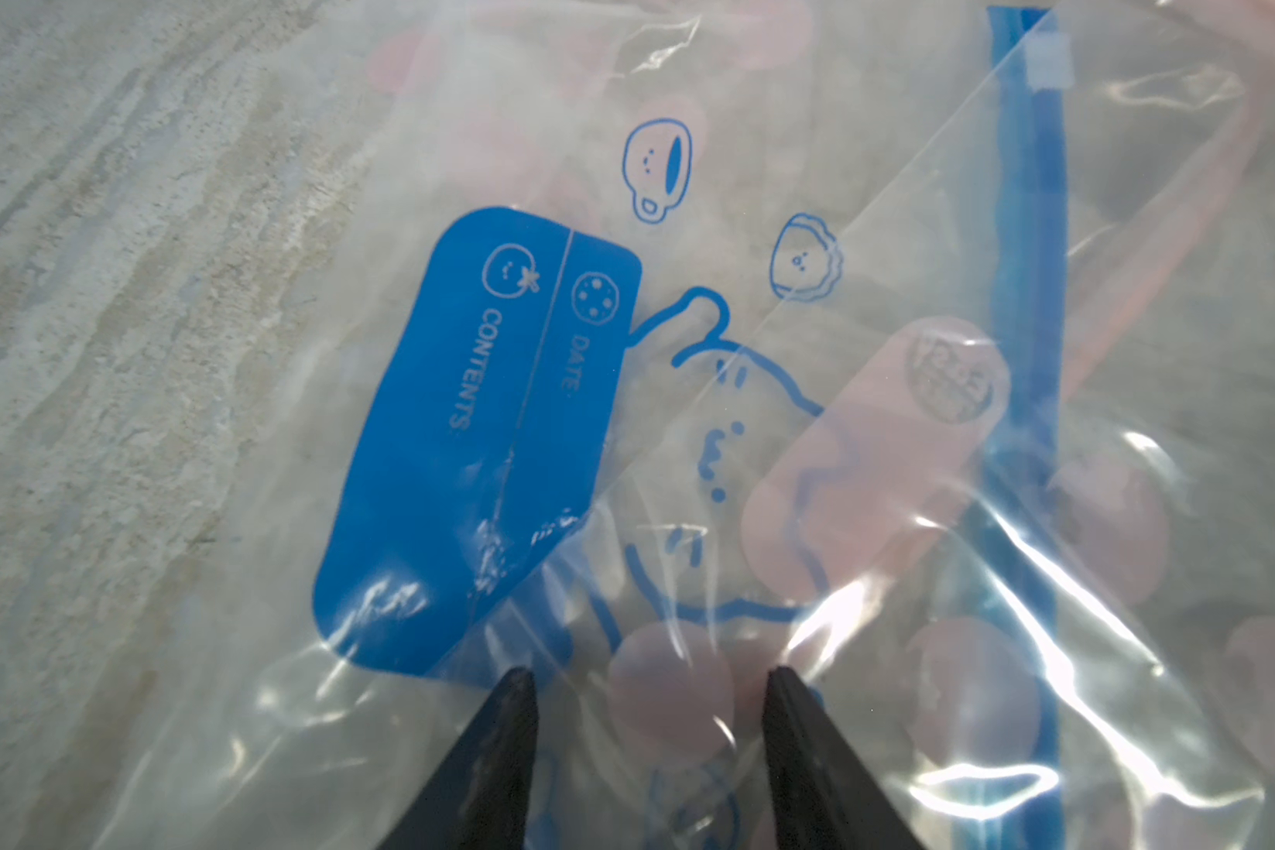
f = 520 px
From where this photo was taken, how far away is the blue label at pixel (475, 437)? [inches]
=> approx. 4.5 inches
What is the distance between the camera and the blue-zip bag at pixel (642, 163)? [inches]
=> approx. 5.5 inches
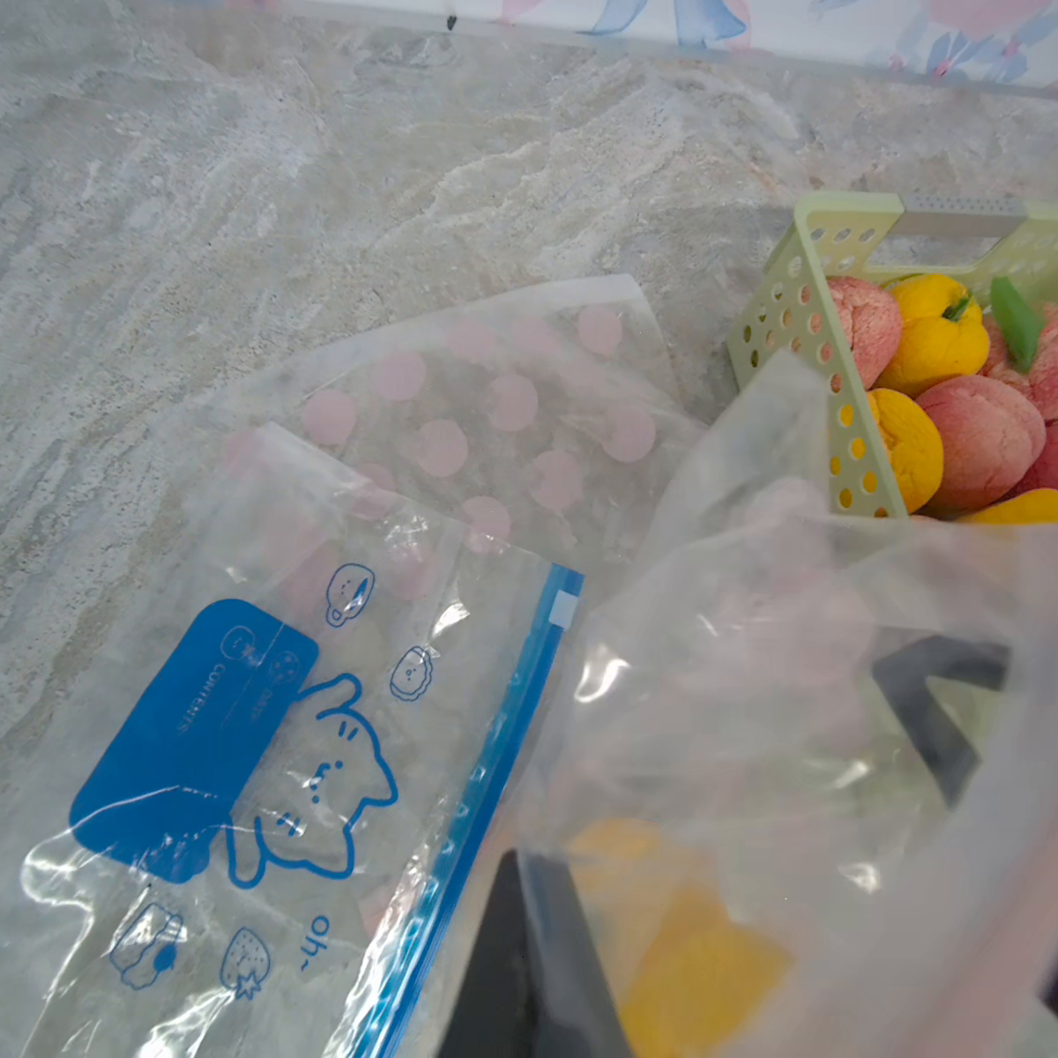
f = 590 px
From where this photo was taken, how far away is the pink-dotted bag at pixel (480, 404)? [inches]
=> approx. 11.6 inches
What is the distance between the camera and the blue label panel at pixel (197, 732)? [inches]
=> approx. 8.6 inches
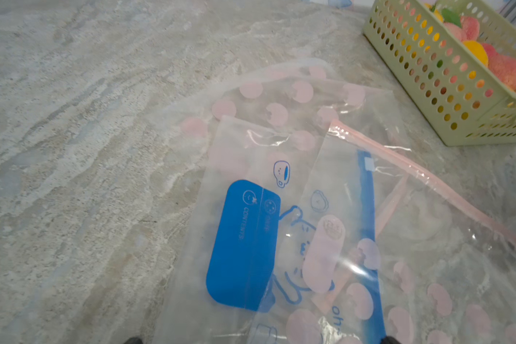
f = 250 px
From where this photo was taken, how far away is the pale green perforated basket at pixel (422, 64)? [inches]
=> approx. 13.7 inches
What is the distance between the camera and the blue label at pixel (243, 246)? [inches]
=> approx. 7.1 inches
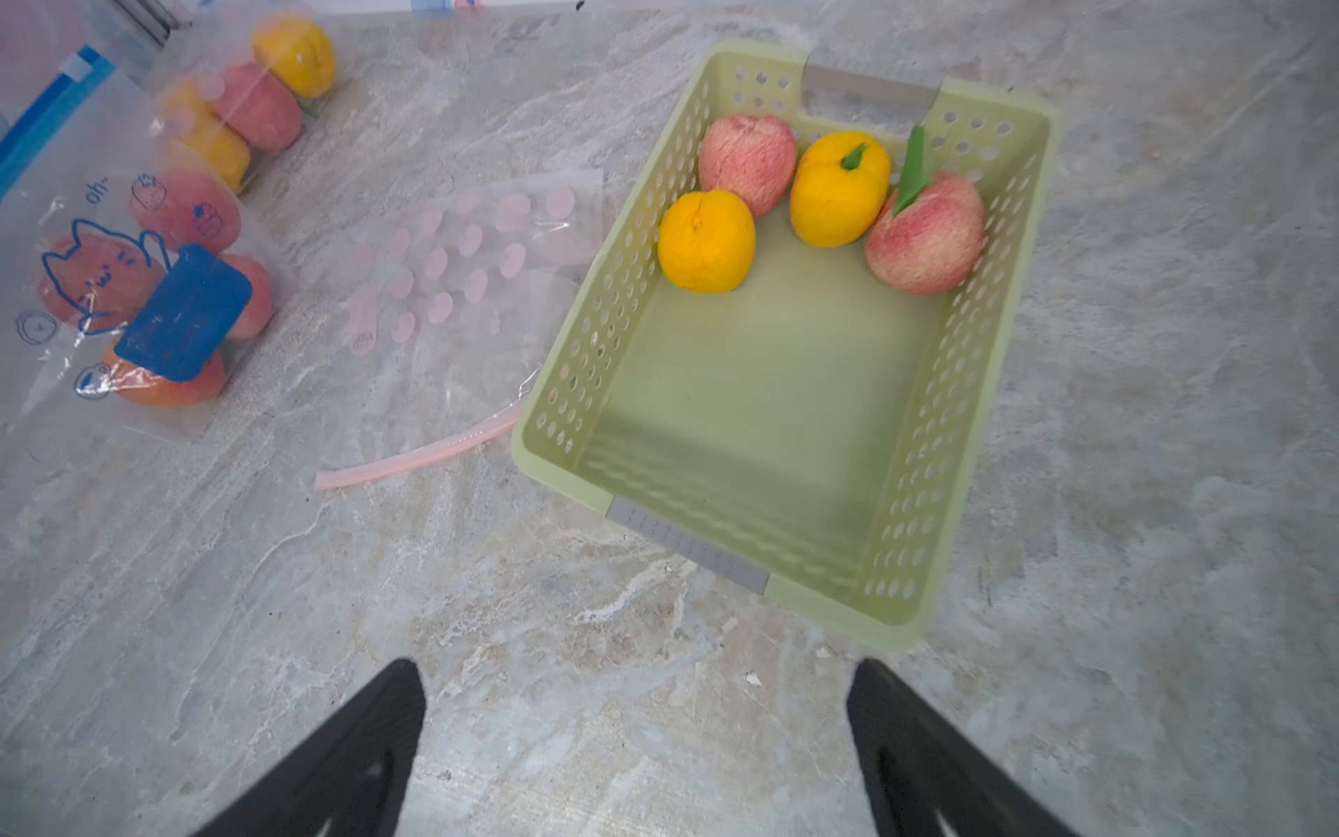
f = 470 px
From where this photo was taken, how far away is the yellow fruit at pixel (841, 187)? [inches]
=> approx. 12.2 inches
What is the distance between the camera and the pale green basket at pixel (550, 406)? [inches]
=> approx. 10.7 inches
